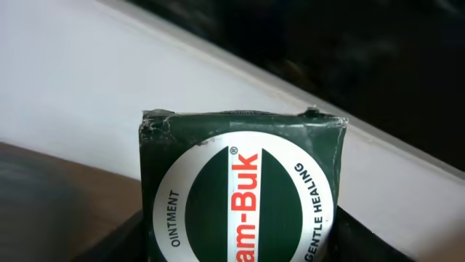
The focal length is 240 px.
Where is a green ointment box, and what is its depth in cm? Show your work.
Pixel: (241, 167)
Edge pixels: (142, 186), (339, 185)
Size in pixels = √((339 - 142)² + (186 - 185)²) = 197 px
Actual size ≈ 6.1 cm
Depth = focal length · actual size / size in pixels = 240 · 6.1 / 197 = 7.4 cm
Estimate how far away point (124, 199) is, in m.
0.54
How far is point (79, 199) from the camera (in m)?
0.49
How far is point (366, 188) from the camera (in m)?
0.70
